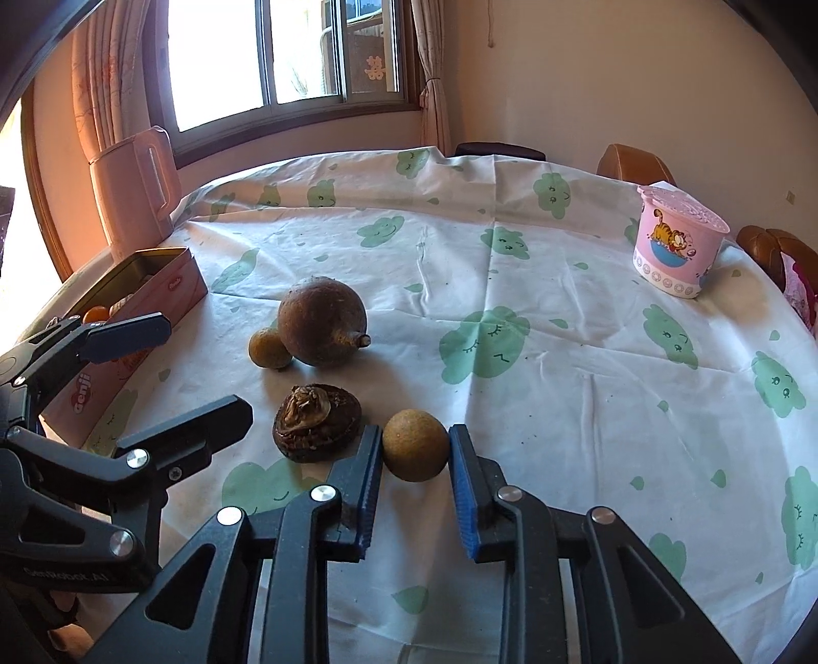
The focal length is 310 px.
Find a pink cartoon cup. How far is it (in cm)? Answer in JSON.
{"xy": [671, 268], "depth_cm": 20.2}
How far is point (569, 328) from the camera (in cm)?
18.4
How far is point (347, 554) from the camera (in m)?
0.06
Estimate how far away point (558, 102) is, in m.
1.48
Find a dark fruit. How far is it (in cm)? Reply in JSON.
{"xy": [322, 316], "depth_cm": 14.3}
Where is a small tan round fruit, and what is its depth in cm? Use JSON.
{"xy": [415, 441], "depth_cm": 10.4}
